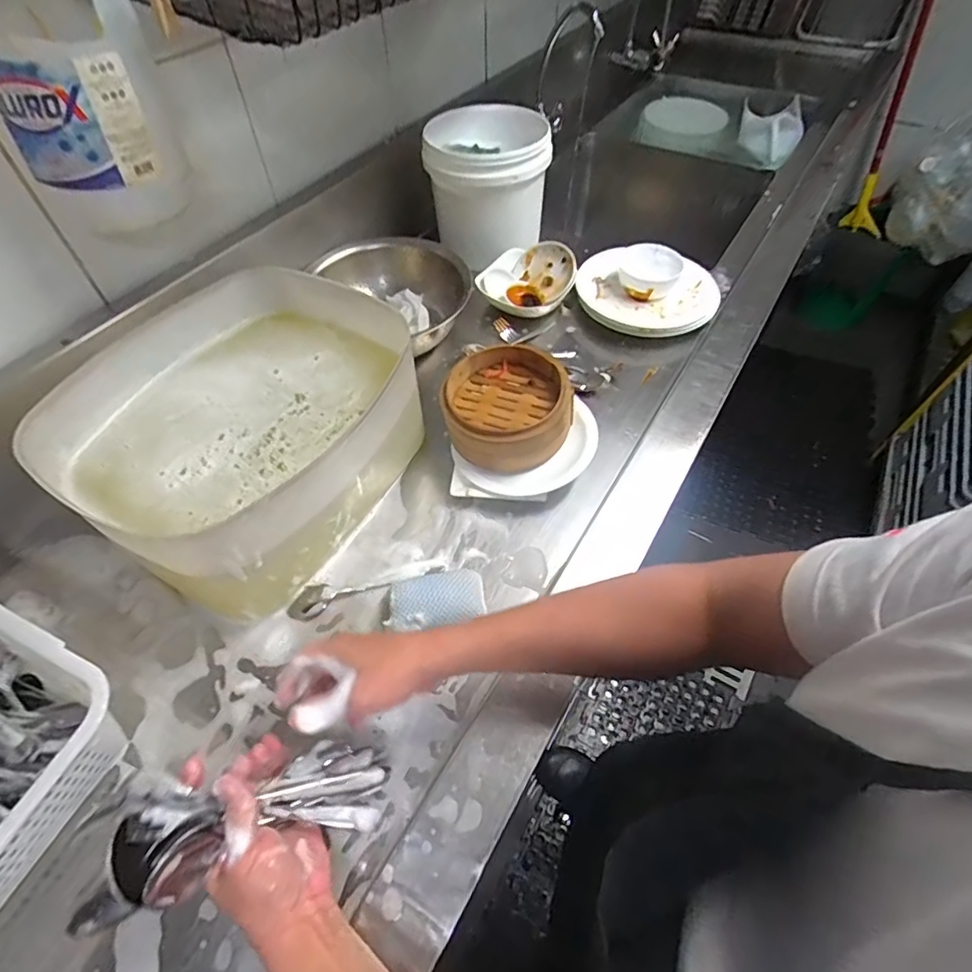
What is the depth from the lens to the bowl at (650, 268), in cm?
90.6
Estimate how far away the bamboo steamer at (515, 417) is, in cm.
69.5
